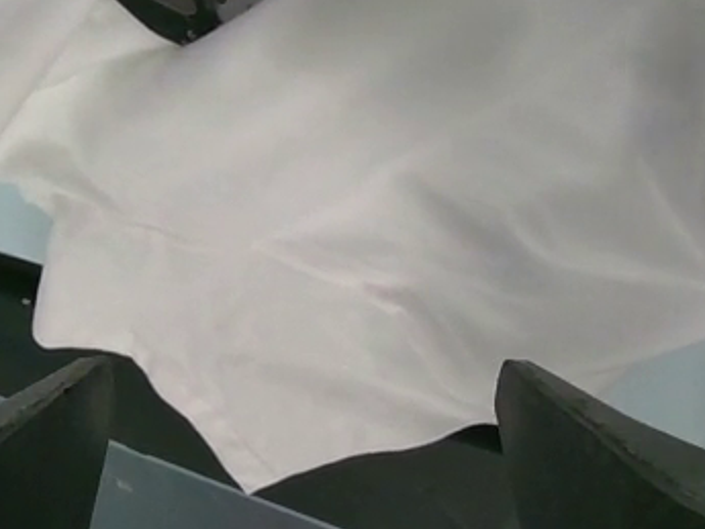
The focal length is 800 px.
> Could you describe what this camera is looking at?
A large piece of pale, softly wrinkled fabric fills most of the view, coming to a point near the bottom. Dark and pale blue-grey surfaces show around its edges, and a dark object pokes in at the top left. Two dark gripper fingers reach in from the lower corners.
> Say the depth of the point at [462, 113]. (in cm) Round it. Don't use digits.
Twenty centimetres.
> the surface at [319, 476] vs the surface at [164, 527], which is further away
The surface at [164, 527].
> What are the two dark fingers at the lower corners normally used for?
Gripping and picking things up.
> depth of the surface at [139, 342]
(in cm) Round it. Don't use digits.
Thirty-five centimetres.
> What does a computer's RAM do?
Temporarily holds data and programs in use.
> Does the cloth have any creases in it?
Yes, several soft creases.
